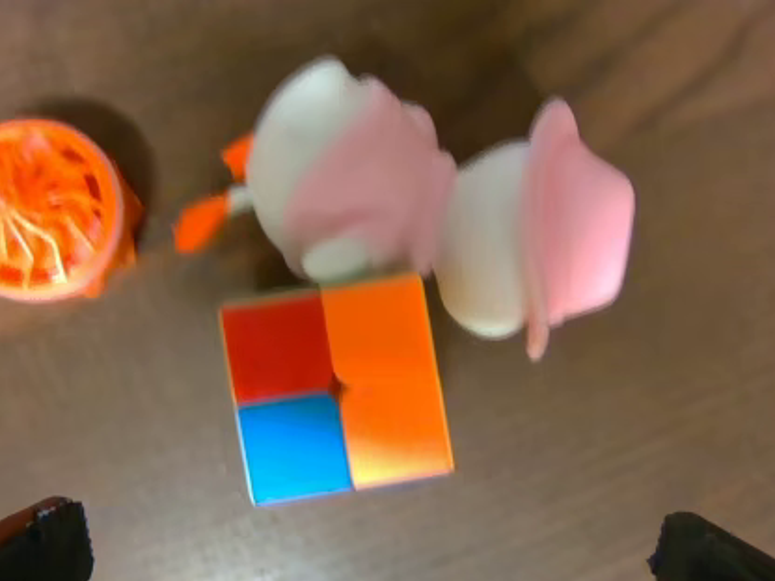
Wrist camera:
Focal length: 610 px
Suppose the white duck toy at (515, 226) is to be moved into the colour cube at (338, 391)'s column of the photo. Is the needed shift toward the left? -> yes
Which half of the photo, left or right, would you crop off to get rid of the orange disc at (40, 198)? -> left
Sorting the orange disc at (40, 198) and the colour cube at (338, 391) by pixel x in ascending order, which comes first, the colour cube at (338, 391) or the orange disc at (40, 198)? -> the orange disc
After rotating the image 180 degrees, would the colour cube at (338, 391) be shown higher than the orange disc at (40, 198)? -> yes
